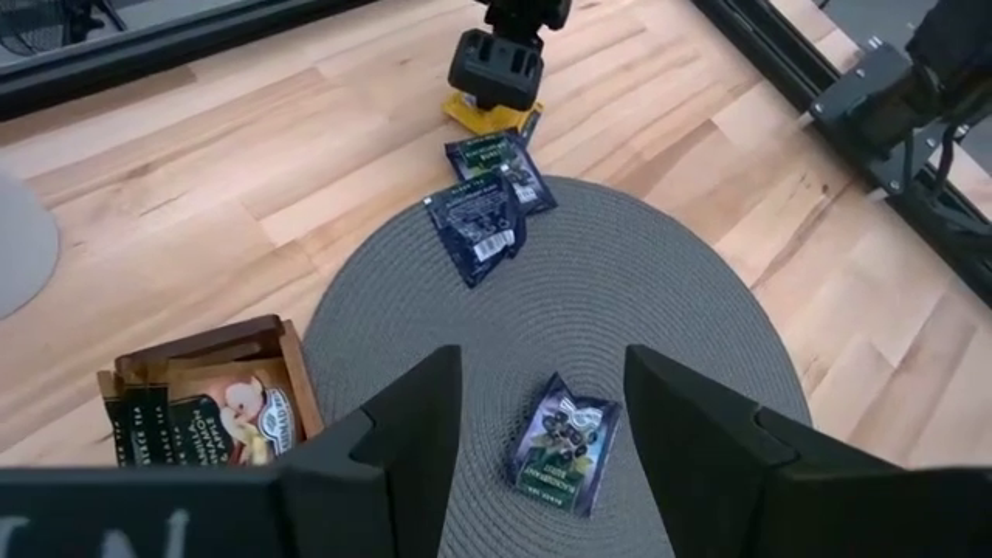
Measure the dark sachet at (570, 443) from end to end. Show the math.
Actual span ≈ 6.9 cm
Edge pixels: (544, 500), (591, 399)
Span in pixels = √((591 - 544)² + (500 - 399)²) = 111 px
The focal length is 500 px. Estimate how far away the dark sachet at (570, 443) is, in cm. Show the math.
Depth = focal length × actual span / span in pixels = 500 × 6.9 / 111 = 31.1 cm
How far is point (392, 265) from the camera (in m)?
0.339
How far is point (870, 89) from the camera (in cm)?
53.0
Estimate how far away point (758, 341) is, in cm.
40.4
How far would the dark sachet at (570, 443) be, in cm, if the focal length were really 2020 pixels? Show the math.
Depth = focal length × actual span / span in pixels = 2020 × 6.9 / 111 = 125.6 cm
